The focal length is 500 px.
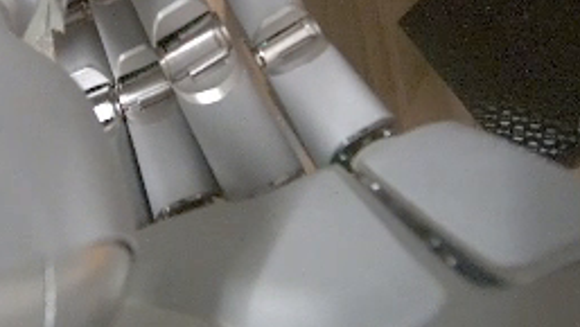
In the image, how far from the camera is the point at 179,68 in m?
0.10

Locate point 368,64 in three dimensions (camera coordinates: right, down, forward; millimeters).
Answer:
(42, -55, 318)

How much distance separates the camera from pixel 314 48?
0.341ft

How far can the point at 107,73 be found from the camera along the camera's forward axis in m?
0.11

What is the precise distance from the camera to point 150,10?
10.3 centimetres

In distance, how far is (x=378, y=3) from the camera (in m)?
0.32

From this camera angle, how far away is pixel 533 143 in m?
0.25

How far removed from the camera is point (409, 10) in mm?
297

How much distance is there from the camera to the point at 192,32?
103 millimetres

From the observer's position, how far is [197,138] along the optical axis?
10.4 cm
